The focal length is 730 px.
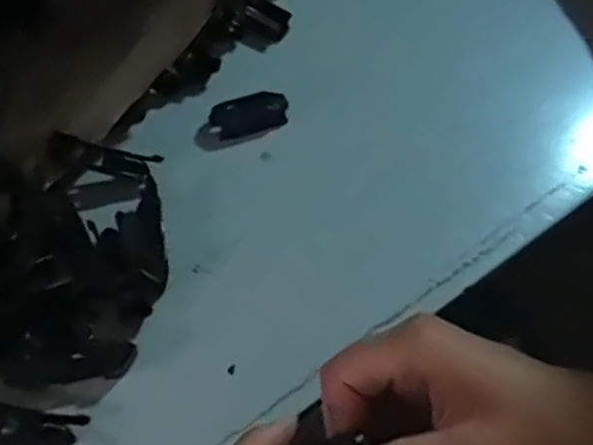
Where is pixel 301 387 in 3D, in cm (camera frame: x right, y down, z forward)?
(0.2, 8.4, 38.2)

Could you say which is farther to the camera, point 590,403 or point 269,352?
point 269,352

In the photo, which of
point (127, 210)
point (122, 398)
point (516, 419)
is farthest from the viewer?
point (127, 210)

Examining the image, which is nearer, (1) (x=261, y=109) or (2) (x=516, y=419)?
(2) (x=516, y=419)

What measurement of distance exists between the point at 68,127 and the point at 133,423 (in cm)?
17.4

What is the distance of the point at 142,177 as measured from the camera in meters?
0.43

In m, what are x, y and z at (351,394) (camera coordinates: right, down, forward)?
(0.022, 0.070, 0.311)

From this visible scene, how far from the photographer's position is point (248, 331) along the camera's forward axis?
395 mm

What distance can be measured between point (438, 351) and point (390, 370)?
21 mm

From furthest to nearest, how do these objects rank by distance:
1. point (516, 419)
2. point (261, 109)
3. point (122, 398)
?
point (261, 109) → point (122, 398) → point (516, 419)

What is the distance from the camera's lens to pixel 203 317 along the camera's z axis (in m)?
0.40

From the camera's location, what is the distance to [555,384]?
308 mm

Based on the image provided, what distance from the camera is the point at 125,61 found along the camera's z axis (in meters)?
0.43

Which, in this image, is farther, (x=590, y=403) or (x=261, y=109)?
(x=261, y=109)

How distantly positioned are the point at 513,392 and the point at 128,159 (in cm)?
24.7

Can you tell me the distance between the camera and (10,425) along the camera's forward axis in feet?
1.14

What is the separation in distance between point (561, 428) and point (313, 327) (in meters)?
0.14

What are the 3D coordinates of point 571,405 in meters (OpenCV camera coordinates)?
(0.107, 0.071, 0.304)

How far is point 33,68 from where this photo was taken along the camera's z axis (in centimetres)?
44.3

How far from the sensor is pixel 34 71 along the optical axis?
442 mm

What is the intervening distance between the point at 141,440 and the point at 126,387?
0.03 m

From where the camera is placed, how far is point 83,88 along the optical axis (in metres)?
0.43

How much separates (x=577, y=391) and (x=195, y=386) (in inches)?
7.00
